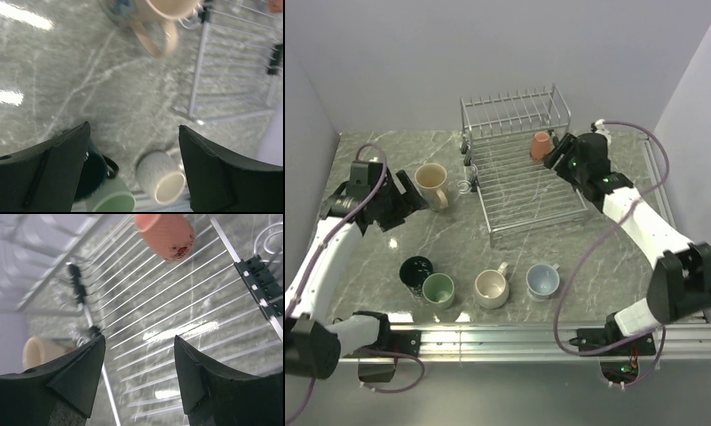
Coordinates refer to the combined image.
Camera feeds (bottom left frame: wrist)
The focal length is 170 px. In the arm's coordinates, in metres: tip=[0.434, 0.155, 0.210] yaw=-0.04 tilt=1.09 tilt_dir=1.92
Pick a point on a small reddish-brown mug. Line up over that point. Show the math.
Small reddish-brown mug: pixel (165, 234)
Spot straight below the gripper: (207, 336)
Offset right in the image ≈ -0.019 m
Offset up in the image ≈ 0.142 m
Image right, in the arm's axes = (cos(yaw), sin(yaw)) = (cos(-0.04), sin(-0.04)) = (0.999, -0.040)
Image up, in the arm's axes = (-sin(yaw), cos(yaw)) = (0.040, 0.999)
Move = offset right * image right + offset up * image up = -0.019 * (0.999, -0.040) + 0.142 * (0.040, 0.999) = (-0.013, 0.143) m
Target = tip + move = (0.434, 0.155) + (-0.013, 0.143) = (0.421, 0.298) m
Distance to move = sqrt((-0.013)^2 + 0.143^2) = 0.144 m
Lined up to begin with (within 0.02 m)? 0.144 >= 0.02, so no
